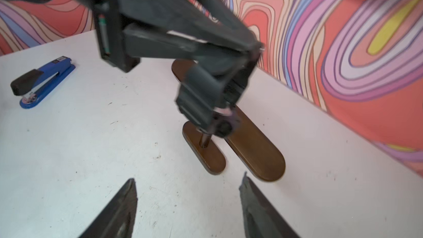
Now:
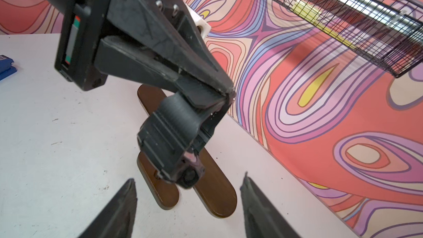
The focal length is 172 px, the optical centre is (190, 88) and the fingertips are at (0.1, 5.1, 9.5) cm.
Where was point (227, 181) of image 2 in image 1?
[272, 146]
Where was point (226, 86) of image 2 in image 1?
[244, 43]
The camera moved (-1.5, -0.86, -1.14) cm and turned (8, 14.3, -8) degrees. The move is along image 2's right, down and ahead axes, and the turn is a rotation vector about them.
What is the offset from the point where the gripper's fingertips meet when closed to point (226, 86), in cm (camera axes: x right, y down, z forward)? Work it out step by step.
In image 1: (244, 43)
Lens distortion: small
Without the rotation = (244, 43) rotated by (-8, -14.3, 8) degrees = (202, 74)
Shift in x = 202 - 226 = -24 px
Pixels from centre = 202 - 190 = 12 px
Depth = (focal length * move right - pixels from centre * move ahead) / shift = (172 * (-1.5) - 12 * (-1.14)) / (-24) = (-258 - (-13.68)) / (-24) = -244.32 / (-24) = 10.2 cm
Right of the camera = (x - centre x) * depth / focal length = (226 - 190) * 10.2 / 172 = 2.1 cm
Down from the camera = (y - centre y) * depth / focal length = (86 - 88) * 10.2 / 172 = -0.1 cm
Offset = (right, down, depth) - fingertips = (2.1, -0.1, 10.2) - (0.1, 5.1, 9.5) = (2.0, -5.2, 0.7) cm
Between the fingers? no
